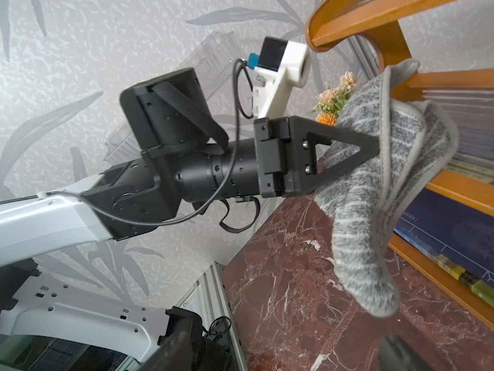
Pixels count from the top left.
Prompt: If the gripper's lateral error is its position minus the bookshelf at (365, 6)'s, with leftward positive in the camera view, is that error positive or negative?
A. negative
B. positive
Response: B. positive

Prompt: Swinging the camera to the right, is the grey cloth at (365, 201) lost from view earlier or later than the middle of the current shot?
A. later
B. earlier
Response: A. later

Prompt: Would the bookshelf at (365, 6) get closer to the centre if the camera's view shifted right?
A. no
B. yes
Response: B. yes

